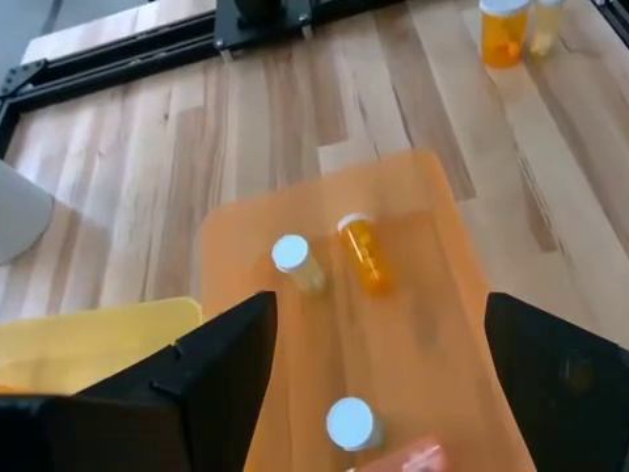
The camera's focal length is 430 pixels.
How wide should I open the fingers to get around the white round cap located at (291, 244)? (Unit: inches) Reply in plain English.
The true width of the white round cap located at (291, 244) is 1.1 in.
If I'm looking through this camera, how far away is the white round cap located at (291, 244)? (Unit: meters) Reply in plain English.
Relative to the camera, the white round cap located at (291, 244) sits at a depth of 0.304 m.
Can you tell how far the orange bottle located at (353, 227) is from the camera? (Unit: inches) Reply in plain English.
Along the camera's viewing axis, the orange bottle located at (353, 227) is 14.0 in out.
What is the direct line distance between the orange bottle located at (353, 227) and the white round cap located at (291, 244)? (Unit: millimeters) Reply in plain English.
A string stretched from the orange bottle located at (353, 227) to the white round cap located at (291, 244) would measure 68 mm.
